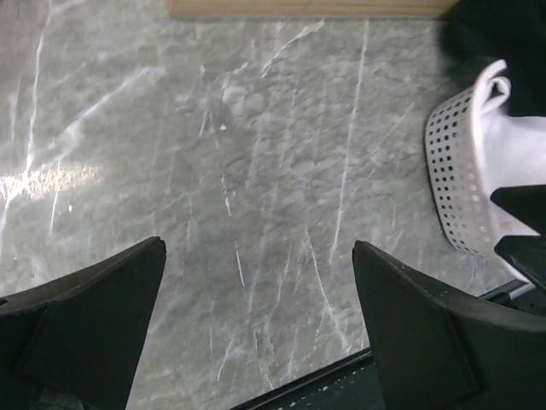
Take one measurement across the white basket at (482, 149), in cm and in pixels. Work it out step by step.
Real span: about 19.4 cm
Edge pixels: (485, 69), (485, 256)
Span in the image = 256 - 69 = 187 px
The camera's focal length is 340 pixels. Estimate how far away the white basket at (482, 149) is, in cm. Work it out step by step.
Depth = focal length * real span / span in the image = 340 * 19.4 / 187 = 35.3 cm
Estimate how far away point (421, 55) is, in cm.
41.4
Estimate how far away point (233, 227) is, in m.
0.309
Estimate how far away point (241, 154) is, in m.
0.314
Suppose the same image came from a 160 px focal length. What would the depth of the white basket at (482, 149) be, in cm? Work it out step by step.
Depth = focal length * real span / span in the image = 160 * 19.4 / 187 = 16.6 cm
